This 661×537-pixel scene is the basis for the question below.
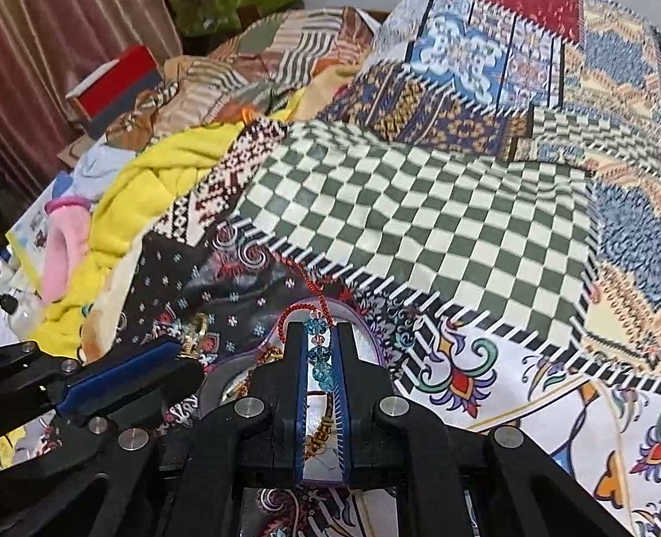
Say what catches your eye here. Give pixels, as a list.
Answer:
- red cord bracelet (317, 354)

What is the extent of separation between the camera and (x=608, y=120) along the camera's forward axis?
1.099 feet

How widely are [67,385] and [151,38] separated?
174.1 cm

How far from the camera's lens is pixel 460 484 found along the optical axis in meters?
0.055

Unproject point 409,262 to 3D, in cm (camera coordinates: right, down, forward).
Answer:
(4.6, -0.3, 21.5)

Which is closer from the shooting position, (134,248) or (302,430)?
(302,430)

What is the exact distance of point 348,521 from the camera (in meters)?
0.159

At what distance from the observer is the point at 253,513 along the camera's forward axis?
0.167m

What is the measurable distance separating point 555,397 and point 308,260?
173mm

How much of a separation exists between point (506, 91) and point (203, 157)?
15.35 inches

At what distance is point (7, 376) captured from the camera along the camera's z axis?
10.3 cm

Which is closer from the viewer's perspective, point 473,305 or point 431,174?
point 473,305

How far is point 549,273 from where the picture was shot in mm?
191

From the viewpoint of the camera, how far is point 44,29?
934mm

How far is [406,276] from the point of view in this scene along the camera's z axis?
8.38 inches

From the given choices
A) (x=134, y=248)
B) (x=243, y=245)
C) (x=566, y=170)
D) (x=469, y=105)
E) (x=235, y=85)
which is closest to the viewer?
(x=243, y=245)

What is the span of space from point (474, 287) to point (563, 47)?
0.471 metres

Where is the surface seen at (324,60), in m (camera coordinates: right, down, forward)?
(-0.010, -0.480, 0.764)
